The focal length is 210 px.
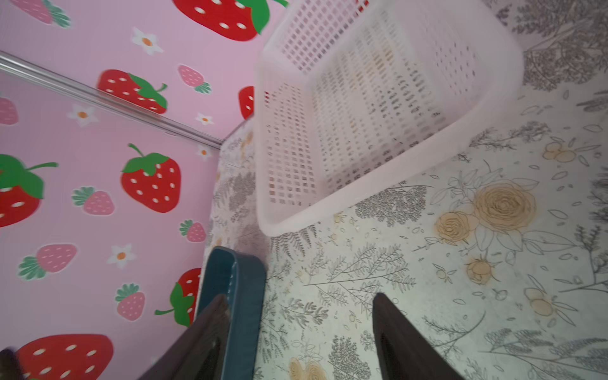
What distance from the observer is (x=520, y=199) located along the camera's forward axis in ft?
0.578

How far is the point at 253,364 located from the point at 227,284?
0.166m

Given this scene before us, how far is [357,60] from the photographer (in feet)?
1.158

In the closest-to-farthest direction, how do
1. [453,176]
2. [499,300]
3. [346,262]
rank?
[499,300] < [453,176] < [346,262]

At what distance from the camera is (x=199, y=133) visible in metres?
0.801

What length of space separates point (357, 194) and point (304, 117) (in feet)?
0.871

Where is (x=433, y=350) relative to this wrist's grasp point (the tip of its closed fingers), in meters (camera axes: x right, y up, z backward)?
(0.040, 0.005, 0.031)

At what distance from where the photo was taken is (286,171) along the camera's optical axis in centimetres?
32.4

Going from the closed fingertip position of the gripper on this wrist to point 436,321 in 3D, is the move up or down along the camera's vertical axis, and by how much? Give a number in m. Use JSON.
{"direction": "down", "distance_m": 0.069}

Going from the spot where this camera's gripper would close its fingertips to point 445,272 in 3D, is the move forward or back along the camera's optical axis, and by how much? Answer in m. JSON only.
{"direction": "forward", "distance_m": 0.108}

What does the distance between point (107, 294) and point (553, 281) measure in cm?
83.6

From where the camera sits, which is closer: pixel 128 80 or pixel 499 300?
pixel 499 300

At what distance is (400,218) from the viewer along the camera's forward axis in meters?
0.246

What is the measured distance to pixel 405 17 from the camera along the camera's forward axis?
30.4 cm

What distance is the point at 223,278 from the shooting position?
486mm

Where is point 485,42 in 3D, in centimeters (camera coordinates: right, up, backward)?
(11.0, 7.9, -12.7)

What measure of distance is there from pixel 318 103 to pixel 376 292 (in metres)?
0.309

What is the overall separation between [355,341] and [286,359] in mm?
137

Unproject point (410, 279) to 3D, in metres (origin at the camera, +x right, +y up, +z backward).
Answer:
(0.115, -0.092, -0.223)

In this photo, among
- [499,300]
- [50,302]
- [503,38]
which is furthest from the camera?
[50,302]

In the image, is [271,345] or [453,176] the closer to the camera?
[453,176]

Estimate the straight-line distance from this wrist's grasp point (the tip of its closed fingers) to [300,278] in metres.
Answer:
0.262

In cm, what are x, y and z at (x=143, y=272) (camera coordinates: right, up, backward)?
(-46.1, -24.0, -62.6)

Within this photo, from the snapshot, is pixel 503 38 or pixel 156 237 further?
pixel 156 237

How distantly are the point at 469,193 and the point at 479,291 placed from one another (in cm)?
8.1

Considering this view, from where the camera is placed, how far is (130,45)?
499 millimetres

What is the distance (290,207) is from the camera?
297mm
